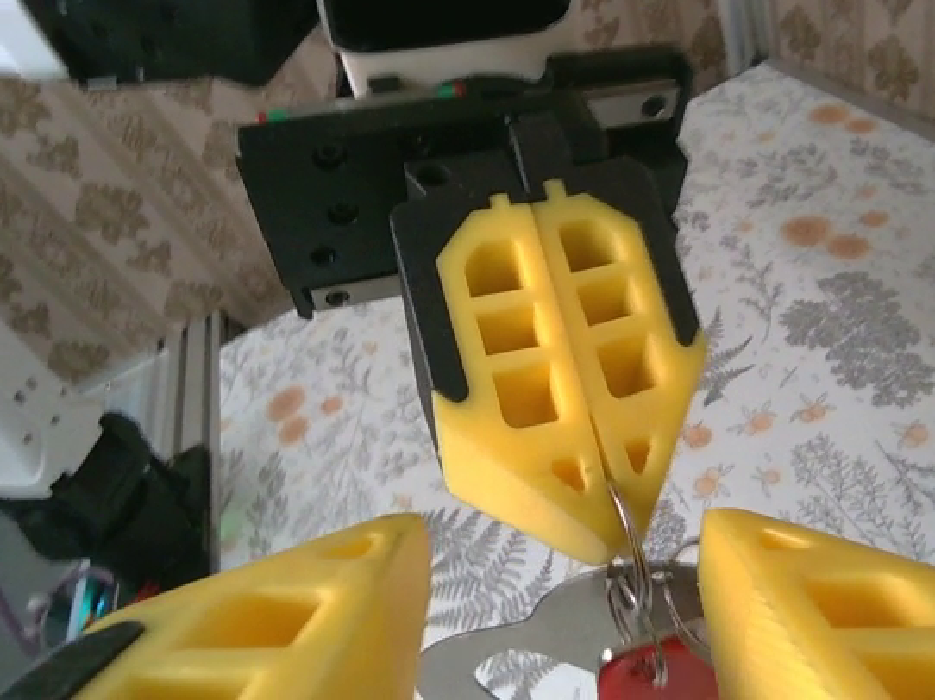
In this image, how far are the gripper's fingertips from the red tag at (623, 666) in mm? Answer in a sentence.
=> I'd put it at 57 mm.
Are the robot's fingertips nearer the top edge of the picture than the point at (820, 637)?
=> Yes.
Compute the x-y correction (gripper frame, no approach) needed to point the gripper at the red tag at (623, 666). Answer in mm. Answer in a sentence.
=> Go 12 mm to the right and 52 mm down.
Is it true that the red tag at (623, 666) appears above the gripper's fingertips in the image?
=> No.
